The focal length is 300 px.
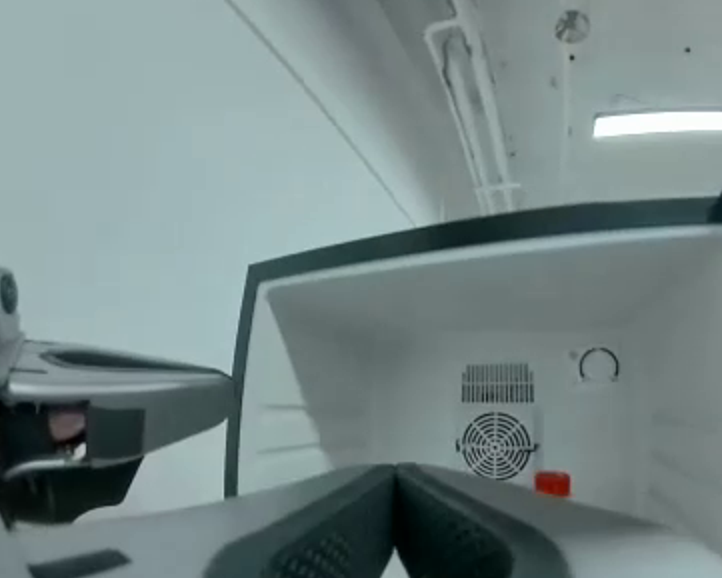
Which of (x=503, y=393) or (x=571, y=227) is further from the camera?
(x=503, y=393)

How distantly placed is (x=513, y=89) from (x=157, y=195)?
331.7 cm

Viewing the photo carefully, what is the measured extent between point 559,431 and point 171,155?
35.40 inches

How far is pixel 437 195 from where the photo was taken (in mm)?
2778

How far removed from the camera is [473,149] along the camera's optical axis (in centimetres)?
241.6

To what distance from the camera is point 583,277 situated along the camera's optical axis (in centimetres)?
16.5

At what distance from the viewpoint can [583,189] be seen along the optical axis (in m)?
3.61

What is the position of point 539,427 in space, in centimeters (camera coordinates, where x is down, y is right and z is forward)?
(13.5, 17.4, 24.9)

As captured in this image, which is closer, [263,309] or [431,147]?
[263,309]

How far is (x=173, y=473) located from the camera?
56.4 centimetres

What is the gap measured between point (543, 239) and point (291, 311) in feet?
0.68

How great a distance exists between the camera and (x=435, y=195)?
8.852ft

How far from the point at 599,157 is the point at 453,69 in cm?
271.0

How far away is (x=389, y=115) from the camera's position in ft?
6.20

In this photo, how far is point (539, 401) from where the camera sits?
10.12 inches

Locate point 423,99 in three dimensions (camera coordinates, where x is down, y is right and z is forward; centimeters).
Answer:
(-183.6, 56.2, 263.5)

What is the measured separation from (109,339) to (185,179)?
1.349ft

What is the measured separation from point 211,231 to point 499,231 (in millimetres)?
766

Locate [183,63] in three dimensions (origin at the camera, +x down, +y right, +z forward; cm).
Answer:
(-60.4, -48.0, 65.7)

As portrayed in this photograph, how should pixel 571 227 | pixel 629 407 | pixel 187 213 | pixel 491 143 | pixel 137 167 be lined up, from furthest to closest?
1. pixel 491 143
2. pixel 187 213
3. pixel 137 167
4. pixel 629 407
5. pixel 571 227

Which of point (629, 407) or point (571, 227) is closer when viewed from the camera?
point (571, 227)

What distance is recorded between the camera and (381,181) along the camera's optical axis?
1.72 metres

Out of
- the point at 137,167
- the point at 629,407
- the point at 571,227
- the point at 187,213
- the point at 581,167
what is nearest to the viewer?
the point at 571,227
